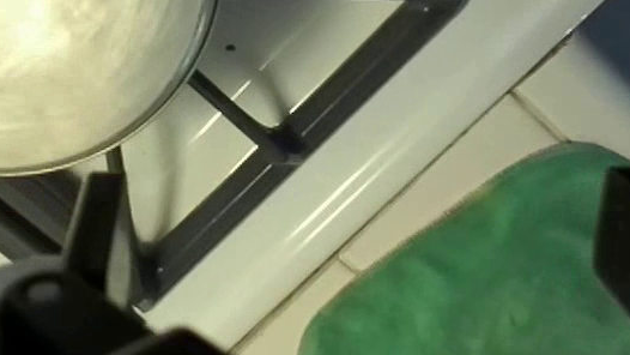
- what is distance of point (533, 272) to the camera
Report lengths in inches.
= 17.8
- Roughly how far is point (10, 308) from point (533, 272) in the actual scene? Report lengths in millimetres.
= 372
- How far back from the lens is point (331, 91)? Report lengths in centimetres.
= 42.3
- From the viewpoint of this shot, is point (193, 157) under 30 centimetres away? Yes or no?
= no
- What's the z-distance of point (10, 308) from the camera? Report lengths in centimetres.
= 11.0
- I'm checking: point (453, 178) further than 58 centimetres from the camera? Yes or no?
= no
